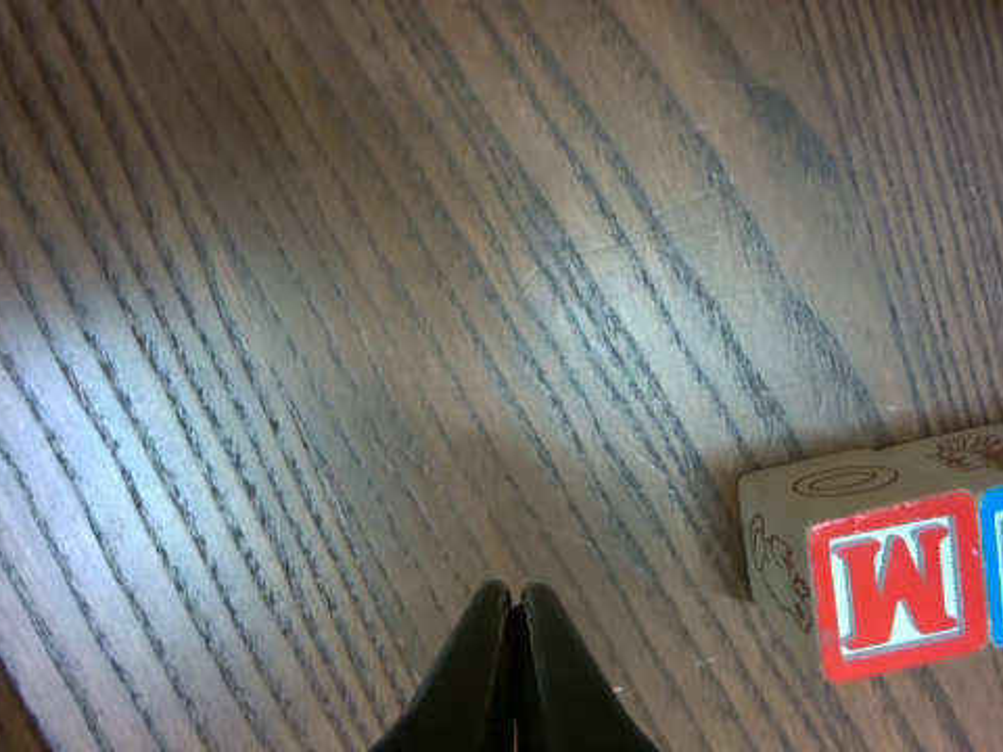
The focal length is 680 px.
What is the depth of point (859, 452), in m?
0.142
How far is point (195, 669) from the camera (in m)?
0.141
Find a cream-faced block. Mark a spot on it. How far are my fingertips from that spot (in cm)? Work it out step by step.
Where the fingertips would meet: at (510, 621), depth ~ 9.5 cm
Cream-faced block: at (864, 554), depth ~ 11.5 cm
Forward = object depth - fingertip depth = 11.5 - 9.5 = 2.0 cm
Right of the fingertips ~ 6.0 cm
Down from the fingertips ~ -0.4 cm
Straight-line distance = sqrt(forward**2 + right**2 + down**2) = sqrt(2.0**2 + 6.0**2 + (-0.4)**2) = 6.3 cm
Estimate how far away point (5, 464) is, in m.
0.133
